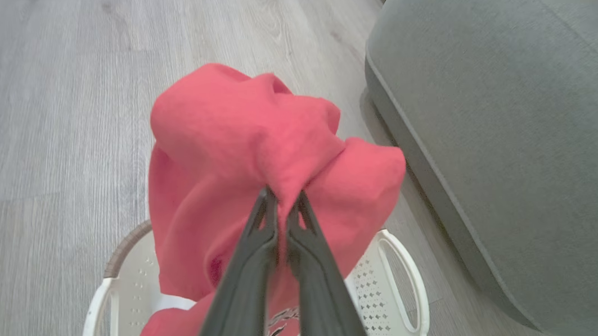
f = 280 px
Q: Which object, the red garment seen at (246, 153) or point (115, 71), has more distance to the camera?
A: point (115, 71)
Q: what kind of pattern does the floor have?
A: a light wood grain
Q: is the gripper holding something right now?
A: yes, it's gripping a piece of cloth.
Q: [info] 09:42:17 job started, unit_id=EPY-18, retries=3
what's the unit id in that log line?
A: EPY-18
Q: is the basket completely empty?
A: no, there's something white inside it.
